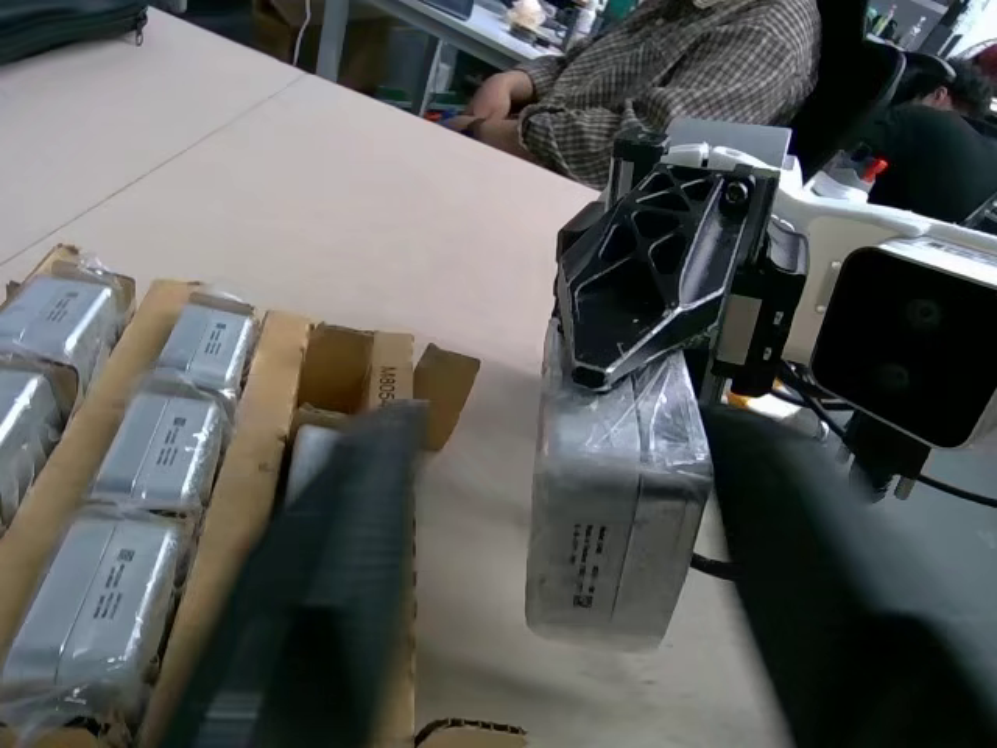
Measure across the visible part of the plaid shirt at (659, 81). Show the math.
Real size ≈ 44.7 cm
Endpoints: (521, 129), (820, 26)
Size in pixels = √((820 - 521)² + (129 - 26)²) = 316 px
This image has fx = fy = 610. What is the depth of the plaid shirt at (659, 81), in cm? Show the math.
Distance = focal length · real size / size in pixels = 610 · 44.7 / 316 = 86.3 cm
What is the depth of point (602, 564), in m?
0.098
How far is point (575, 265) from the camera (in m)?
0.112
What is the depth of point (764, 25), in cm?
82.3
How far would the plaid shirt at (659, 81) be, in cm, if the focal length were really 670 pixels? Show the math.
Distance = focal length · real size / size in pixels = 670 · 44.7 / 316 = 94.8 cm
